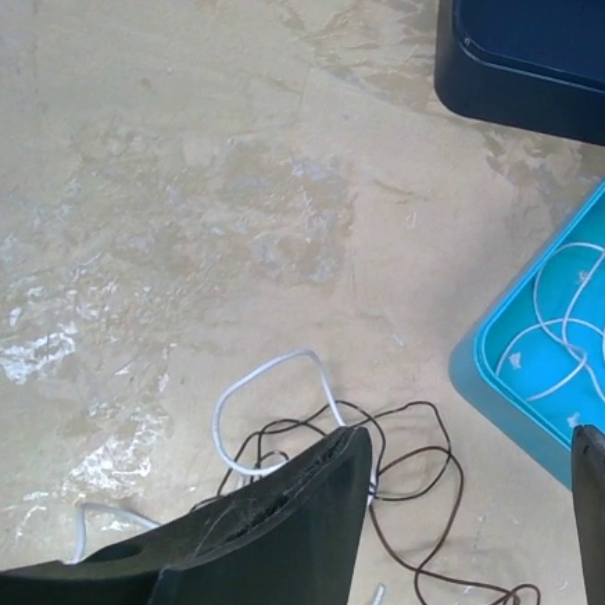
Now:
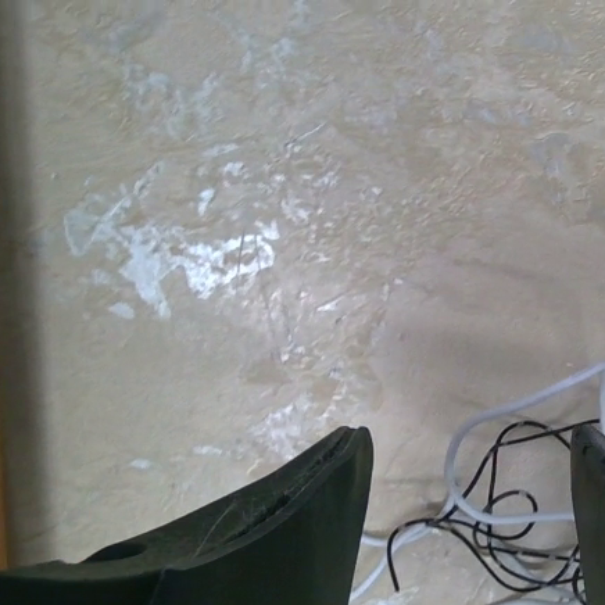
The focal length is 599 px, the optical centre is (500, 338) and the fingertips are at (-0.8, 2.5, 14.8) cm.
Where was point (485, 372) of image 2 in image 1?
[247, 393]
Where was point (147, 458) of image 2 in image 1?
out of view
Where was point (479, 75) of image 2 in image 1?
[207, 208]
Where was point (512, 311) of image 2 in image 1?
[259, 349]
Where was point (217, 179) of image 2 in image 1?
[22, 301]
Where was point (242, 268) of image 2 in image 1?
[50, 357]
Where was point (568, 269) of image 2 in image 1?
[293, 315]
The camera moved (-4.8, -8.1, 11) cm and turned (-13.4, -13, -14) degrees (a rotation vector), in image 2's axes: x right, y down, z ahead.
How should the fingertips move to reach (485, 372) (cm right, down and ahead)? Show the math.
Match in image 1: (247, 393)
Lens distortion: small
With the camera's turn undone = (247, 393) rotated by (13.4, 13, 14) degrees = (403, 210)
Shift in y = 210 - 372 = -162 px
Pixels from centre = 210 - 338 = -128 px
Depth = (focal length * move down - pixels from centre * move ahead) / shift = (599 * (-8.1) - (-128) * 11) / (-162) = (-4851.9 - (-1408)) / (-162) = -3443.9 / (-162) = 21.3 cm
Right of the camera = (x - centre x) * depth / focal length = (485 - 500) * 21.3 / 599 = -0.5 cm
Down from the camera = (y - centre y) * depth / focal length = (372 - 338) * 21.3 / 599 = 1.2 cm
Offset = (right, down, depth) - fingertips = (-0.5, 1.2, 21.3) - (-0.8, 2.5, 14.8) = (0.3, -1.3, 6.5) cm
Between the fingers? no
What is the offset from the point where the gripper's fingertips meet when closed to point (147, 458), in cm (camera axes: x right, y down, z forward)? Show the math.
Match in image 1: out of view, so can't triangulate
Depth ≈ 20.4 cm
Right of the camera ≈ -12.2 cm
Down from the camera ≈ 4.1 cm
Offset = (right, down, depth) - fingertips = (-12.2, 4.1, 20.4) - (-0.8, 2.5, 14.8) = (-11.4, 1.6, 5.6) cm
Between the fingers? no
